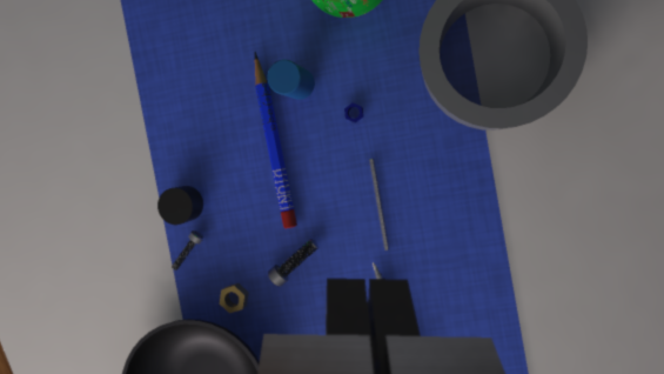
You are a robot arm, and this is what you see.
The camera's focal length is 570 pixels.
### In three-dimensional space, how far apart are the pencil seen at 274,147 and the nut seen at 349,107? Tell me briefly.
roughly 6.4 centimetres

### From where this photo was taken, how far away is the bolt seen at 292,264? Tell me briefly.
That's 42.6 centimetres.

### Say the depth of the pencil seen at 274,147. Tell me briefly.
It's about 42.4 centimetres away.

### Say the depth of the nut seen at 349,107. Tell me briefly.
The camera is 41.5 centimetres from the nut seen at 349,107.

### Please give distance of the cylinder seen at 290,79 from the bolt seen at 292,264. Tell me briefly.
13.8 centimetres or so.

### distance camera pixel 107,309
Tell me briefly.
47.2 centimetres from the camera.

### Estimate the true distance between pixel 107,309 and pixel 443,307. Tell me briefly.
Just about 27.5 centimetres.

